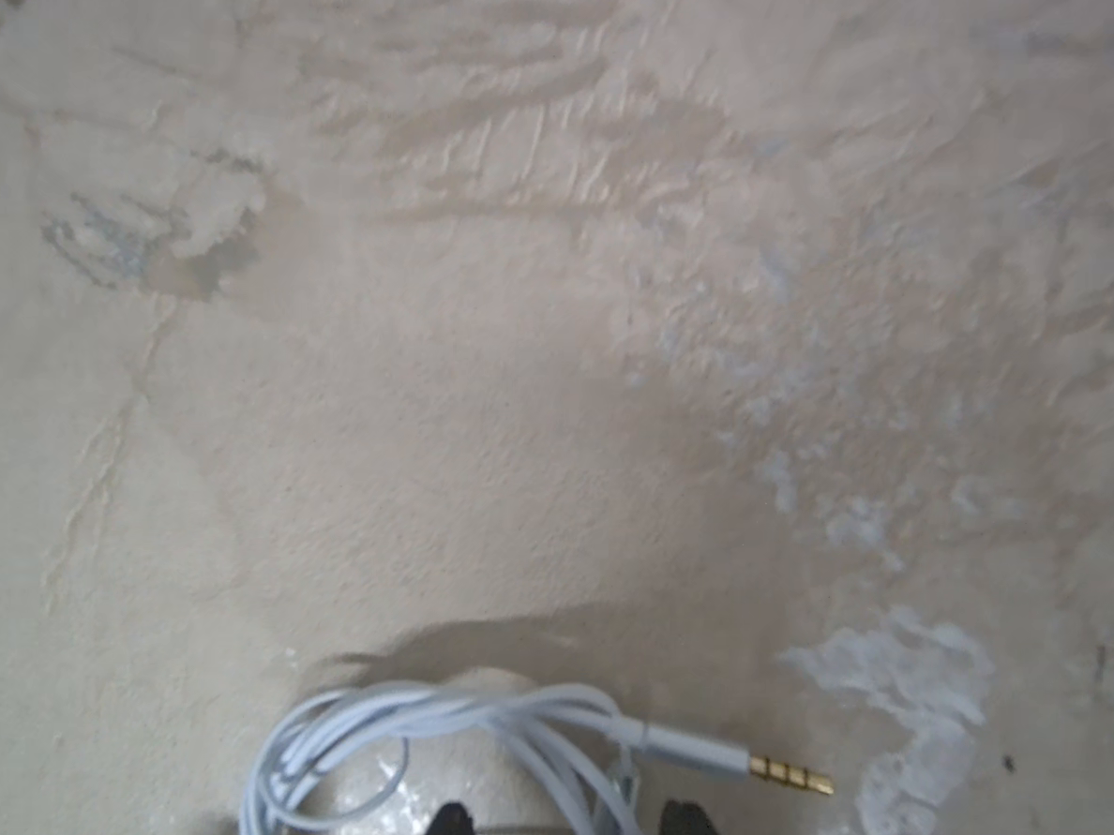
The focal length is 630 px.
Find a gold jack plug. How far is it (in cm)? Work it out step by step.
Position in the image: (788, 773)
Edge pixels: (748, 763), (833, 788)
Apparent span = √((833 - 748)² + (788 - 763)²) = 89 px
Real span ≈ 1.4 cm
Depth = focal length · real span / apparent span = 630 · 1.4 / 89 = 9.9 cm
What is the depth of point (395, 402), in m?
0.115
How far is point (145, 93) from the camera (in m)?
0.120
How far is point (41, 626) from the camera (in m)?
0.126
